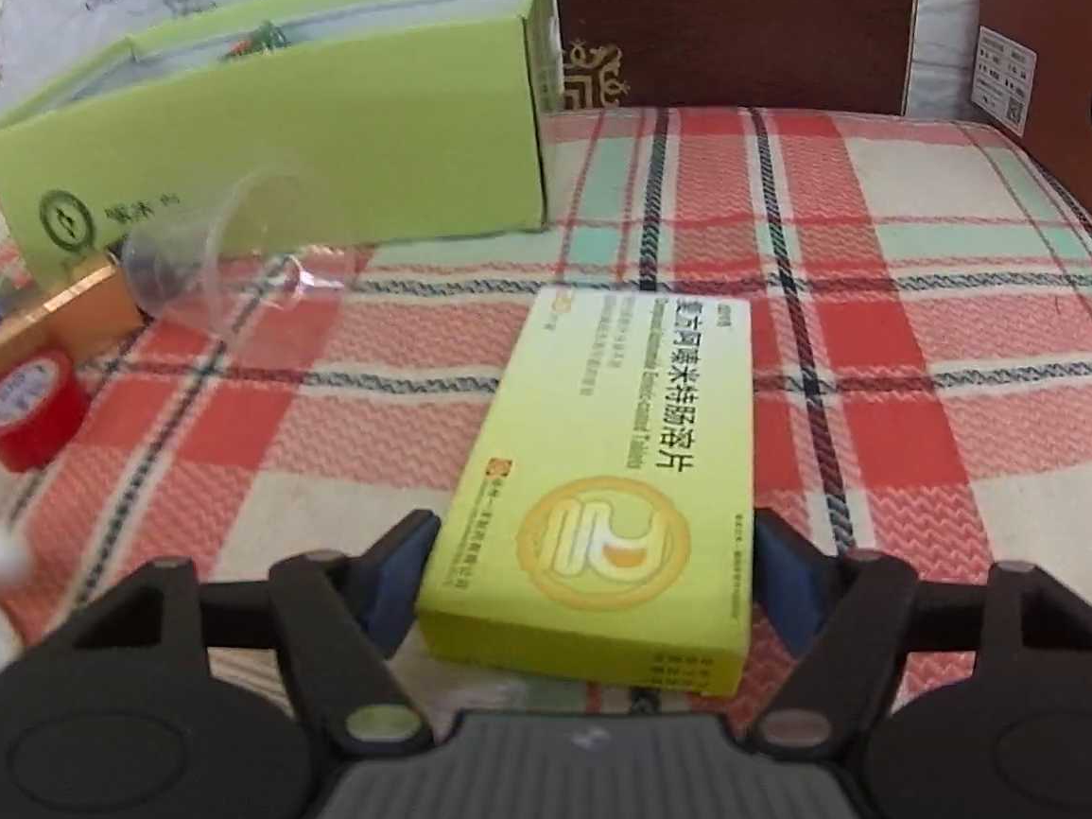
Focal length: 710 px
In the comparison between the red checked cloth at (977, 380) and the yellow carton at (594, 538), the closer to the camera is the yellow carton.
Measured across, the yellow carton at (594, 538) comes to 5.8 centimetres.
